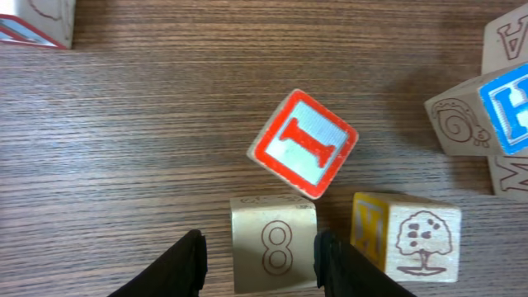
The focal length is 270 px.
1. Sweeping the tree drawing closer to the red-faced cube at x=303, y=144: fingers go on which side of the tree drawing, left or right, in the camera view? Answer in JSON.
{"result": "right"}
2. If a laser dot intended for the red-faced cube at x=303, y=144 fell on the tree drawing, would the dot be off to the left or right of where it should be? Answer in JSON.
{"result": "right"}
